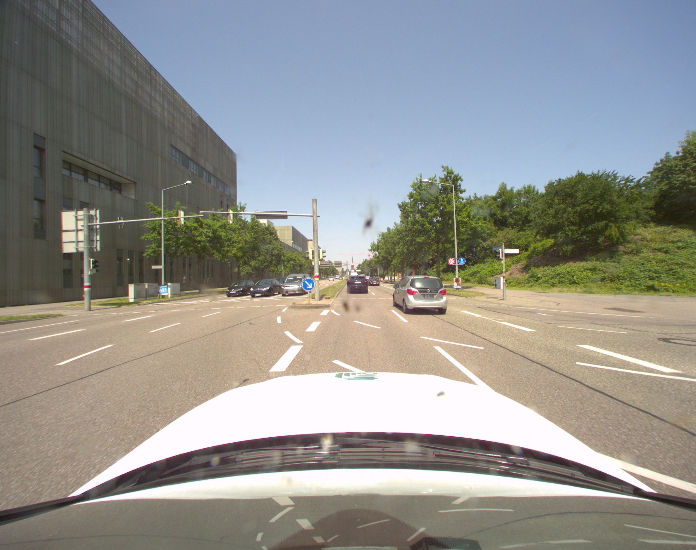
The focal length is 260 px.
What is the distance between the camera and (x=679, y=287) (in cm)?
1697

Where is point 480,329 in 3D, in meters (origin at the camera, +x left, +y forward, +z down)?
(-3.57, 7.28, 1.55)

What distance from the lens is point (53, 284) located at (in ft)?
66.9

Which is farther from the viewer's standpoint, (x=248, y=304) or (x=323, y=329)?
(x=248, y=304)

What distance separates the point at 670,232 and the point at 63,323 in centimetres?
4194

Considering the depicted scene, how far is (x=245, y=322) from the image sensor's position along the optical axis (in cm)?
877

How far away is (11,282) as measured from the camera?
1784 cm

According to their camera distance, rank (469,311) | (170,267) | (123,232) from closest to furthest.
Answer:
(469,311)
(123,232)
(170,267)

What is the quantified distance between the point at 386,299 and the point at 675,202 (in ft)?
104

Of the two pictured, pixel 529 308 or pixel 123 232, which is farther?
pixel 123 232

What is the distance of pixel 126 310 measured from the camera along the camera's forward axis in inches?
619

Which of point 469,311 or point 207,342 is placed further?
point 469,311

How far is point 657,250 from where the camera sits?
70.2 ft

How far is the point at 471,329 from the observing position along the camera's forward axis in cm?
739

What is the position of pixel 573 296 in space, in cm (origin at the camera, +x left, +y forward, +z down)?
(-1364, 1607, 140)

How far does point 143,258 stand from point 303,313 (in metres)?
28.6

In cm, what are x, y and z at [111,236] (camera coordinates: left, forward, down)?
(2358, 2539, -356)

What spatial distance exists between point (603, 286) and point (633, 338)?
58.6ft

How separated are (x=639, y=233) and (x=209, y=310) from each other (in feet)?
122

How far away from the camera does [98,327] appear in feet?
30.4

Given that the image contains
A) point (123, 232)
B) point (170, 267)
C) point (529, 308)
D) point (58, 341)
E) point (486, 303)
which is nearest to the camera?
point (58, 341)

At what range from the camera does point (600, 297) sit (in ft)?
50.1

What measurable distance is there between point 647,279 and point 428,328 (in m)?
21.5
